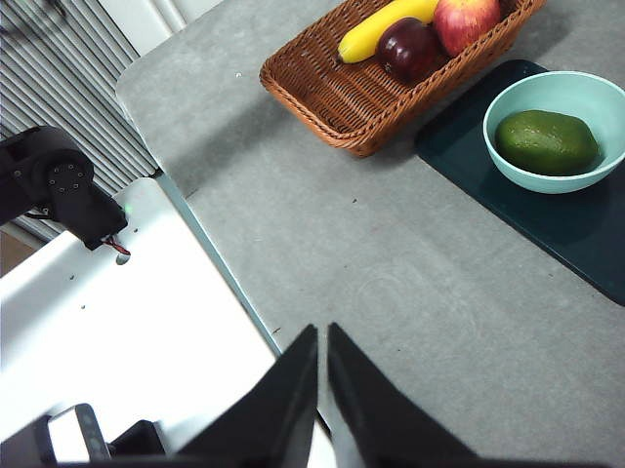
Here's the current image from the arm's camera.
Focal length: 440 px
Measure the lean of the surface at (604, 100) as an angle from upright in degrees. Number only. 20
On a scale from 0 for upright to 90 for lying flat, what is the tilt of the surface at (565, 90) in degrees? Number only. 22
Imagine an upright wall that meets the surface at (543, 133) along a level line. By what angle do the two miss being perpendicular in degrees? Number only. 17
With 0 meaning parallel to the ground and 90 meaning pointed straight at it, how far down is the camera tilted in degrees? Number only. 56
